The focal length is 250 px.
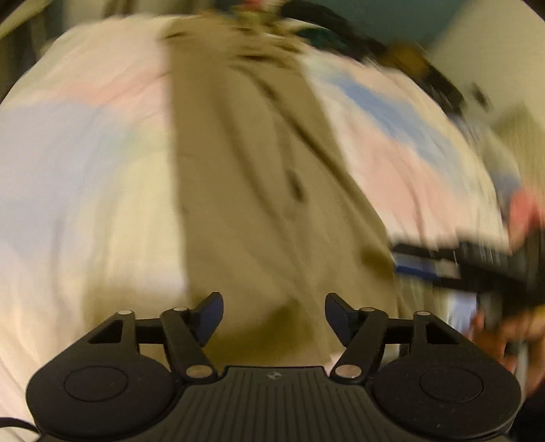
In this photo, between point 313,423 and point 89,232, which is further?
point 89,232

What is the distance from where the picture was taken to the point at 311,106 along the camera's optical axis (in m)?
0.390

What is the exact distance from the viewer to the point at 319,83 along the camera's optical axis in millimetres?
479

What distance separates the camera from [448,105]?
1.266 meters

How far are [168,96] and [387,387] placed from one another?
1.218ft

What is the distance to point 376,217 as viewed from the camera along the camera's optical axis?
30.1cm

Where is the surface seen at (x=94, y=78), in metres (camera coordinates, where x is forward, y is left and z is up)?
(0.250, 0.280, 0.244)

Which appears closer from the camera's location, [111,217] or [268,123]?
[111,217]

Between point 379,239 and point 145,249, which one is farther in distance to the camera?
point 379,239

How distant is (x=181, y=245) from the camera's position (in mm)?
214

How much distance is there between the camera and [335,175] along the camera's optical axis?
324mm

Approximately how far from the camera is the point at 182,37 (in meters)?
0.333

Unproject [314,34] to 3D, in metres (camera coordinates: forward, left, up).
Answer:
(0.978, -0.185, 1.044)

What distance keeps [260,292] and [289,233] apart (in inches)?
2.70

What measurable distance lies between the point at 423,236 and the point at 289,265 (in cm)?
27.2

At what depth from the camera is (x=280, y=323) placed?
0.700 ft

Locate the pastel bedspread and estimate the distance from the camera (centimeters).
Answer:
(67, 170), 19.2 centimeters

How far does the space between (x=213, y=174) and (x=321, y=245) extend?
135mm
